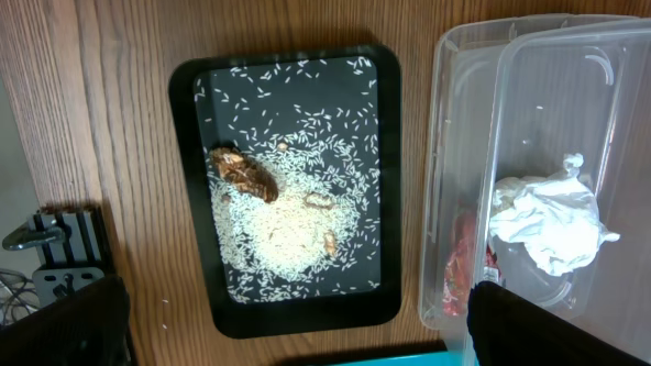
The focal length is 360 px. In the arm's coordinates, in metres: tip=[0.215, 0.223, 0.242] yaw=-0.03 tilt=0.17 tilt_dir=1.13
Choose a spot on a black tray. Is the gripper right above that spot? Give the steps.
Black tray: pixel (363, 307)
Spot straight below the gripper: (282, 127)
Offset right in the image: about 0.088 m
Offset up in the image: about -0.201 m
Image right, in the arm's axes = (cos(yaw), sin(yaw)) = (cos(-0.03), sin(-0.03)) = (1.000, -0.030)
Image up, in the arm's axes = (-sin(yaw), cos(yaw)) = (0.030, 1.000)
Move = offset right * image right + offset up * image up = 0.088 * (1.000, -0.030) + (-0.201) * (0.030, 1.000) = (0.082, -0.204) m
New position = tip + move = (0.215, 0.223) + (0.082, -0.204) = (0.297, 0.019) m
Distance to move = sqrt(0.082^2 + (-0.204)^2) = 0.220 m
Lined up (within 0.02 m)? 0.220 >= 0.02, so no
